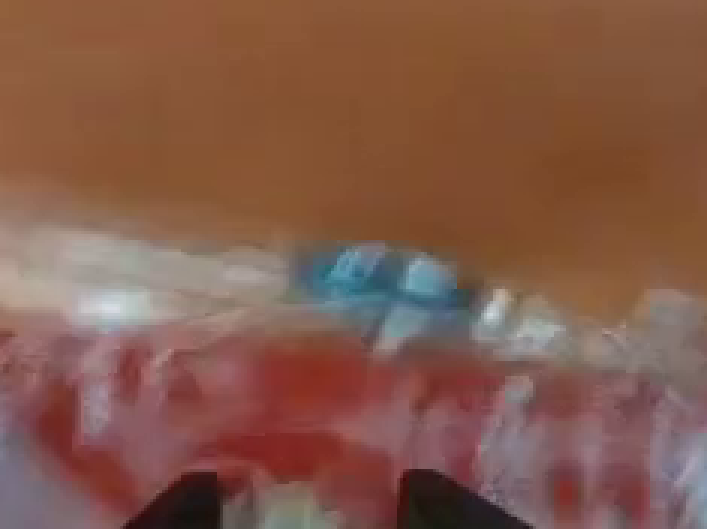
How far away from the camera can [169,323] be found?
0.116 meters

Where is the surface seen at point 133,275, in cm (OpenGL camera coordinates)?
(-2.7, -0.1, -11.8)

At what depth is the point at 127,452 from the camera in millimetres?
111

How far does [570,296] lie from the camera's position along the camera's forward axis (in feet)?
0.425

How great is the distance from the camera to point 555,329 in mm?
127

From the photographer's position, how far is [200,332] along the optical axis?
0.116m

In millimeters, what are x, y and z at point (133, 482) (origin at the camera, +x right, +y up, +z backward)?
(-26, -25, -110)

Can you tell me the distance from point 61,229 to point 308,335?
3.3 cm

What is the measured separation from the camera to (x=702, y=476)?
126mm

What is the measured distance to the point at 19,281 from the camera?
0.115m

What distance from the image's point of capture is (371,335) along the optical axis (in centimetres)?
12.0

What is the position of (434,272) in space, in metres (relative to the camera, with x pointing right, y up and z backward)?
(0.010, -0.001, -0.125)

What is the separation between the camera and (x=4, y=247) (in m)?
0.115
